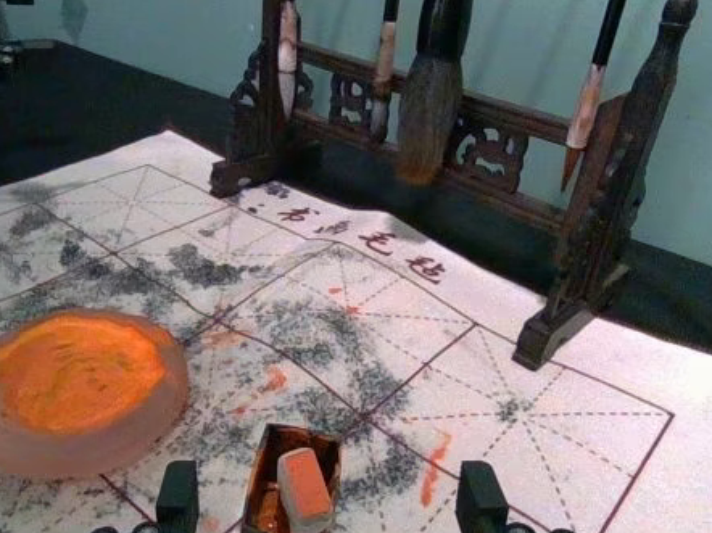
The pale block located at <314, 509> lies at roughly 17cm from the camera.
From where the picture was taken, the point at <293, 371> is about 30cm away.
In this photo, of the point at <406, 110> and the point at <21, 351>, the one closer to the camera is the point at <21, 351>.
Relative to the camera, the point at <699, 506> sits at a depth of 25cm.
The image puts the point at <271, 318> at a depth of 33cm.
The range from the camera to the point at <18, 36> is 87cm.
Going straight from the point at <21, 351> to the pale block located at <314, 509> covers 18cm.
